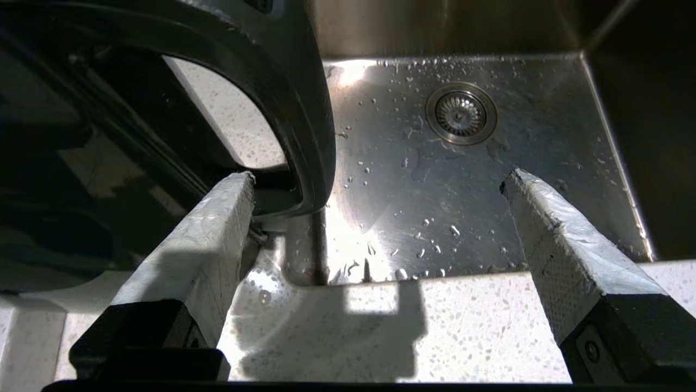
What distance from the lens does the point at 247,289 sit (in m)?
0.261

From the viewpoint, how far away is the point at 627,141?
1.730 feet

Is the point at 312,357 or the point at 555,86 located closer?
the point at 312,357

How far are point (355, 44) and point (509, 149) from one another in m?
0.299

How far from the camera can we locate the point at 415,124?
1.866 ft

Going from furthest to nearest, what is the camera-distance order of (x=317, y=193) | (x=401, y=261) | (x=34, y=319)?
(x=401, y=261), (x=34, y=319), (x=317, y=193)

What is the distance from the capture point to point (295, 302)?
25.9 cm

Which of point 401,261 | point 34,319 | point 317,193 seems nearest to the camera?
point 317,193

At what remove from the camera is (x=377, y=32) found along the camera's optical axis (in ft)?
1.796

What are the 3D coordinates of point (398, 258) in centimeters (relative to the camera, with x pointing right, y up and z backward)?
(7.1, -8.3, -50.3)

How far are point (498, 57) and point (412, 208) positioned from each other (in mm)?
313

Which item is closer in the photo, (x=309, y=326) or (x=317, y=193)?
(x=317, y=193)

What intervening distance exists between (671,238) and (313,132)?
577 millimetres

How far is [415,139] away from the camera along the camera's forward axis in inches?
22.10

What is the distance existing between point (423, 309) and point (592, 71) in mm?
566

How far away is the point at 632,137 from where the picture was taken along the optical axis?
20.21 inches

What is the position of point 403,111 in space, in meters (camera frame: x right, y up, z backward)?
(0.090, 0.144, -0.576)

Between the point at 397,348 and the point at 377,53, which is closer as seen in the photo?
the point at 397,348

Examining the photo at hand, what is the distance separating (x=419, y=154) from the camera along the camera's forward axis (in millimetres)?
553

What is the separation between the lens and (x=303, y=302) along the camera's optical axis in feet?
0.852

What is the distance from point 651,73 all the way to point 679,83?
46 mm

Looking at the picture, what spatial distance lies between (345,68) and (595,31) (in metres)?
0.402

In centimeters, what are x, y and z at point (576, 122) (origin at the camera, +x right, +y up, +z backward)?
(37.0, 12.6, -56.8)
